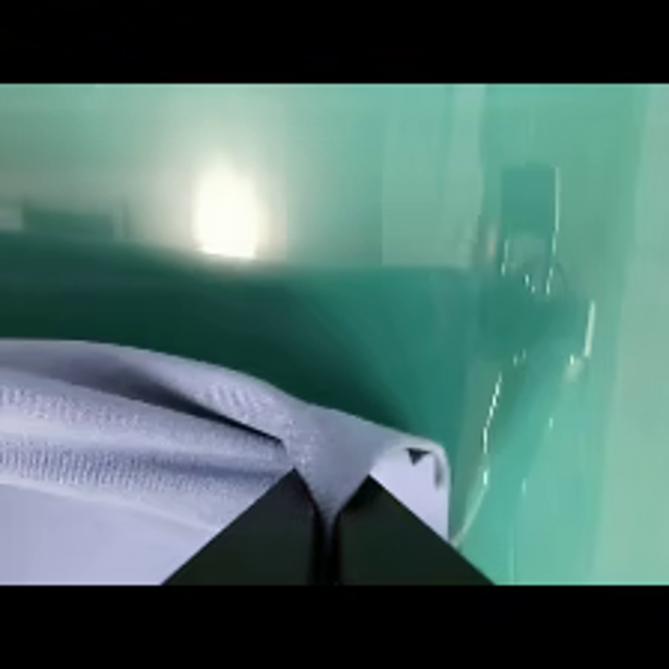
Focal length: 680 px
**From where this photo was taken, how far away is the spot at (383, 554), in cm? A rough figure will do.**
11

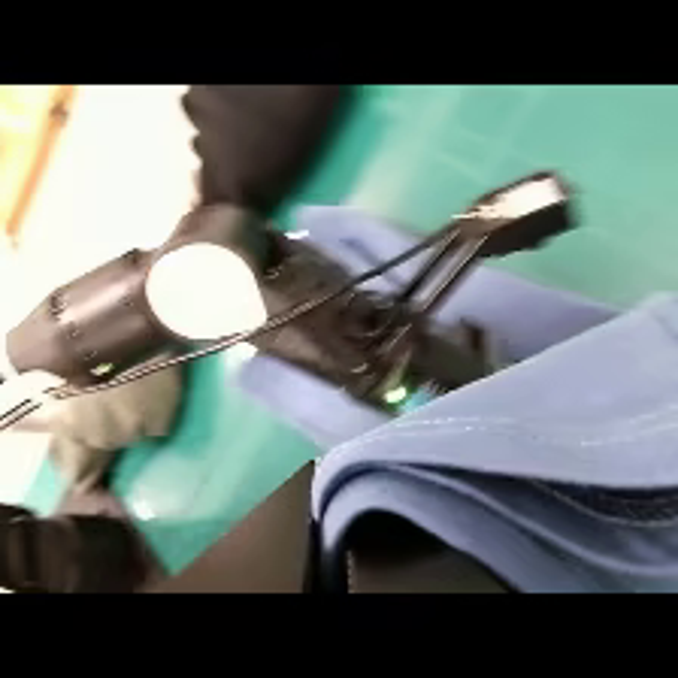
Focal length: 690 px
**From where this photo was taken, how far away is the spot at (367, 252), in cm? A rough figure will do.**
60

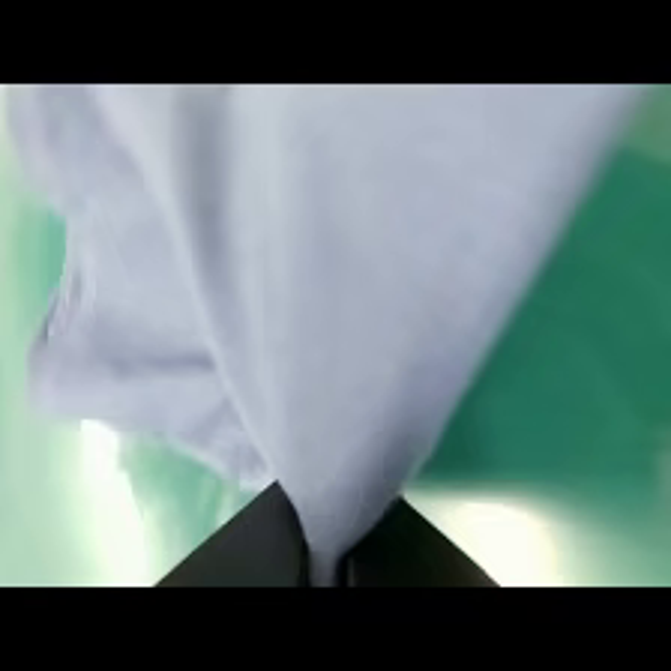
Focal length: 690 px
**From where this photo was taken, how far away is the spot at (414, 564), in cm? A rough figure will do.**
11

